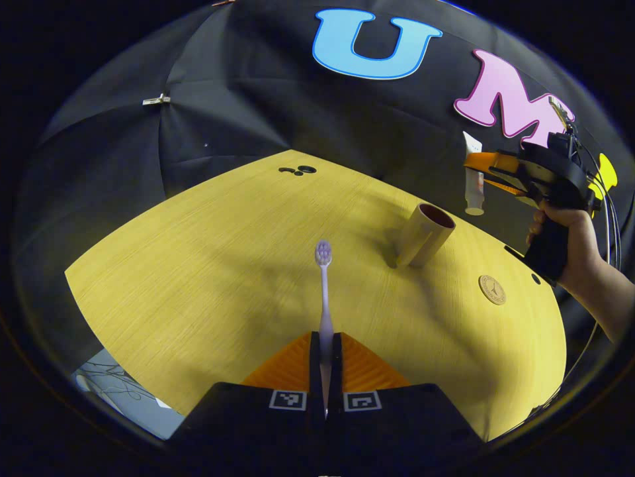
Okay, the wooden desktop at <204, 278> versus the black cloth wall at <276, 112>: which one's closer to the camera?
The wooden desktop, I think.
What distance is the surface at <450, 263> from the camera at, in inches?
The surface at <450, 263> sits about 15.1 in away.
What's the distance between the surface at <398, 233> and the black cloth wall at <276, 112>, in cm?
My estimate is 56.0 cm.
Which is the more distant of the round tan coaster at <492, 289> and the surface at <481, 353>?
Farther: the round tan coaster at <492, 289>
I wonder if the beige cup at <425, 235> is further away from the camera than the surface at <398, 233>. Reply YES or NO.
NO
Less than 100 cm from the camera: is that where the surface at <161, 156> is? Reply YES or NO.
YES
